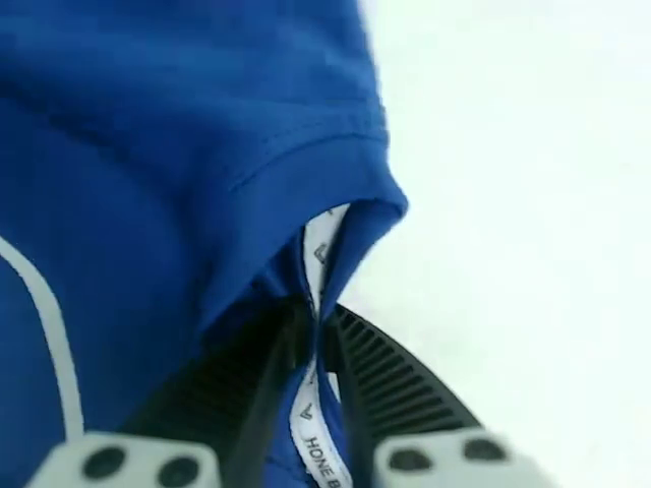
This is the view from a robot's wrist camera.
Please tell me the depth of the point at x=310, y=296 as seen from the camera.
13.2 centimeters.
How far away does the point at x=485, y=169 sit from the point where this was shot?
12.3 centimeters.
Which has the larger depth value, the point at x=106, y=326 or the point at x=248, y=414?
The point at x=106, y=326.
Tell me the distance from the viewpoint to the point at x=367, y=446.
7.9 centimeters.
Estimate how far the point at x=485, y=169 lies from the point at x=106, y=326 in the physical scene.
11.6 centimeters.
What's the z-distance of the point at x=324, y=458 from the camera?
13.9 centimeters.
